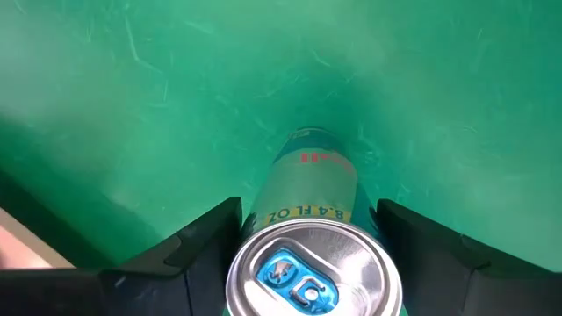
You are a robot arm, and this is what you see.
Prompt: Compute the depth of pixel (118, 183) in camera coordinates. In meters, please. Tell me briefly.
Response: The depth of pixel (118, 183) is 0.264 meters.

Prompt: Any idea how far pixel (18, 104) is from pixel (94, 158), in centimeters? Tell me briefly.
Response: The straight-line distance between pixel (18, 104) and pixel (94, 158) is 8.3 centimeters.

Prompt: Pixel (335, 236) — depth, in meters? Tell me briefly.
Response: Pixel (335, 236) is at a depth of 0.072 meters.

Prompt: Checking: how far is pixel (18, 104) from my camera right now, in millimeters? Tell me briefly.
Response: In camera coordinates, pixel (18, 104) has a depth of 255 millimeters.

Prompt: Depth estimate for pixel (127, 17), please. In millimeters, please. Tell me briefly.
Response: In camera coordinates, pixel (127, 17) has a depth of 214 millimeters.

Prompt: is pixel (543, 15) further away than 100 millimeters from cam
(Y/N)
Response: Y

